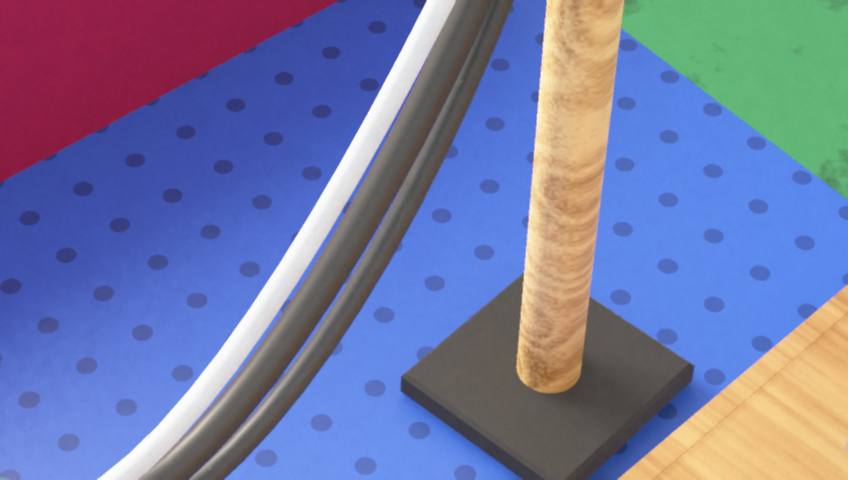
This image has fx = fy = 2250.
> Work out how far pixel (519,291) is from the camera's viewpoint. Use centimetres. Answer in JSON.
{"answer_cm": 106.8}
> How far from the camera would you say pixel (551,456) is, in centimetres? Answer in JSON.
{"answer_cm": 100.2}
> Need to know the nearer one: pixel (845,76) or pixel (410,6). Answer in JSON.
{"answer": "pixel (410,6)"}
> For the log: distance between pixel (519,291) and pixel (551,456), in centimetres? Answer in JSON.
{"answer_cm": 9.8}
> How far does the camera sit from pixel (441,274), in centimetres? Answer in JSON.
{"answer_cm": 109.4}
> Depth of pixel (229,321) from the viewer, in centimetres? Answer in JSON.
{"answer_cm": 107.1}
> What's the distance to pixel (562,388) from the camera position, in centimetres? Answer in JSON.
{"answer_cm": 102.6}
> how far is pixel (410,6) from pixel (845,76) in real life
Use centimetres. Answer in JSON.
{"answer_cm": 118.9}
